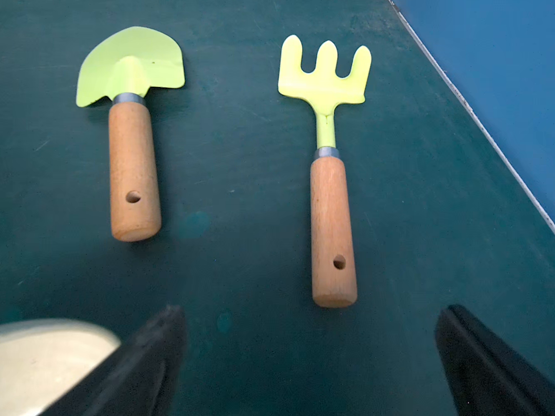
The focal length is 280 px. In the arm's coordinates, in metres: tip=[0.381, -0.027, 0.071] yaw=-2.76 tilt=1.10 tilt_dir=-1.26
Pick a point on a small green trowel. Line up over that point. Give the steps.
Small green trowel: at (135, 62)
Where the gripper would land: (290, 349)
Error right in the image ≈ -0.130 m
Error up in the image ≈ 0.175 m
Image right, in the arm's axes = (cos(yaw), sin(yaw)) = (cos(-2.76), sin(-2.76)) = (-0.928, -0.372)
Image up, in the arm's axes = (-sin(yaw), cos(yaw)) = (0.372, -0.928)
Move = error right × image right + error up × image up = -0.130 × (-0.928, -0.372) + 0.175 × (0.372, -0.928) = (0.186, -0.114) m
Target = tip + move = (0.381, -0.027) + (0.186, -0.114) = (0.567, -0.141) m
Distance to move = √(0.186² + (-0.114)²) = 0.218 m
Lined up to begin with (within 0.02 m)? 0.218 ≥ 0.02, so no
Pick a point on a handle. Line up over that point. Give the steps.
Handle: at (135, 185)
Where the gripper would land: (290, 349)
Error right in the image ≈ -0.093 m
Error up in the image ≈ 0.071 m
Image right, in the arm's axes = (cos(yaw), sin(yaw)) = (cos(-2.76), sin(-2.76)) = (-0.928, -0.372)
Image up, in the arm's axes = (-sin(yaw), cos(yaw)) = (0.372, -0.928)
Move = error right × image right + error up × image up = -0.093 × (-0.928, -0.372) + 0.071 × (0.372, -0.928) = (0.113, -0.031) m
Target = tip + move = (0.381, -0.027) + (0.113, -0.031) = (0.494, -0.058) m
Distance to move = √(0.113² + (-0.031)²) = 0.117 m
Lined up to begin with (within 0.02 m)? 0.117 ≥ 0.02, so no
